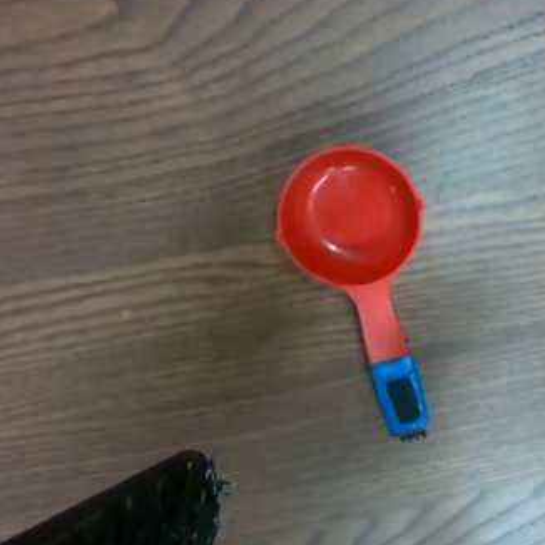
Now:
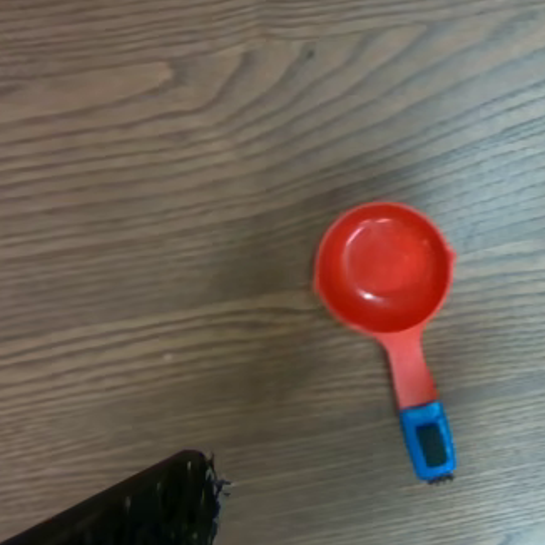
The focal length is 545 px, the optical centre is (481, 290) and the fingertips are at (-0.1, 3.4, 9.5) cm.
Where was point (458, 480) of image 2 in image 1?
[432, 436]
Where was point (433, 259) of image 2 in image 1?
[402, 209]
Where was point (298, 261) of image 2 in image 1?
[261, 212]
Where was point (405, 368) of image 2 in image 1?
[375, 323]
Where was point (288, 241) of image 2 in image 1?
[249, 191]
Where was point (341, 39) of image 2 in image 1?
out of view
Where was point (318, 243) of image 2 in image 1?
[280, 192]
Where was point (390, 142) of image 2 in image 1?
[356, 86]
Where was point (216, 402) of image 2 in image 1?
[179, 360]
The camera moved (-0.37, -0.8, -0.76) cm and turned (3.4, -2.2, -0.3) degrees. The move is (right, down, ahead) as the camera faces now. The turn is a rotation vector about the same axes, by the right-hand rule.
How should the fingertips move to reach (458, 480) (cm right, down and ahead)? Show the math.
In image 1: (432, 436)
Lens distortion: small
Without the rotation = (432, 436) rotated by (-3.4, 2.2, 0.3) degrees = (451, 471)
Shift in y = 471 - 480 = -9 px, too small to triangulate
Depth ≈ 30.5 cm
Right of the camera = (x - centre x) · depth / focal length = (458 - 481) · 30.5 / 545 = -1.3 cm
Down from the camera = (y - centre y) · depth / focal length = (480 - 290) · 30.5 / 545 = 10.6 cm
From the fingertips = (right, down, depth) - fingertips = (-1.3, 10.6, 30.5) - (-0.1, 3.4, 9.5) = (-1.2, 7.2, 21.0) cm
If I closed now, would that point be between the fingertips? no
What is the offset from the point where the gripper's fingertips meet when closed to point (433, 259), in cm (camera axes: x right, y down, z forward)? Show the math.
In image 1: (402, 209)
Lens distortion: small
Without the rotation = (402, 209) rotated by (-3.4, 2.2, 0.3) degrees = (424, 242)
Shift in y = 242 - 259 = -17 px
Pixels from centre = 242 - 290 = -48 px
Depth = (focal length · move down - pixels from centre · move ahead) / shift = (545 · (-0.8) - (-48) · (-0.76)) / (-17) = (-436 - 36.48) / (-17) = -472.48 / (-17) = 27.8 cm
Right of the camera = (x - centre x) · depth / focal length = (433 - 481) · 27.8 / 545 = -2.4 cm
Down from the camera = (y - centre y) · depth / focal length = (259 - 290) · 27.8 / 545 = -1.6 cm
From the fingertips = (right, down, depth) - fingertips = (-2.4, -1.6, 27.8) - (-0.1, 3.4, 9.5) = (-2.3, -5.0, 18.3) cm
If I closed now, would that point be between the fingertips? no
